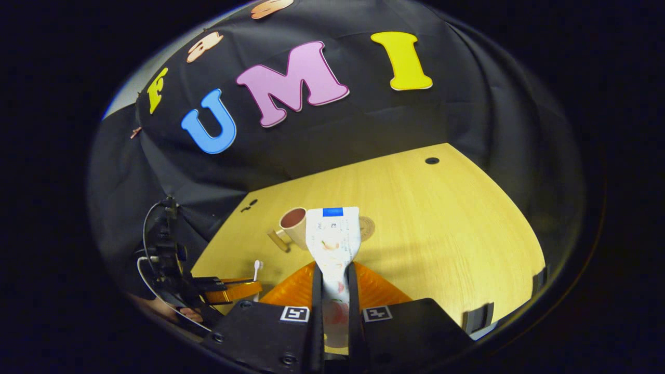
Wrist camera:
**Question:** Which is further into the scene, point x=362, y=290 or point x=364, y=67?
**Answer:** point x=364, y=67

**Question:** What is the depth value of point x=393, y=138 in m? Roughly is fine. Number only.
**Answer:** 0.62

**Question:** Measure point x=255, y=257 to point x=287, y=225, straight line. Measure in m. Roughly is fine. Number only.
**Answer:** 0.20

**Question:** Please tell me whether point x=255, y=257 or point x=372, y=169 is farther from the camera.
**Answer:** point x=372, y=169

**Question:** How far from the camera would you say point x=287, y=225 is in m? Roughly is fine. Number only.
**Answer:** 0.39

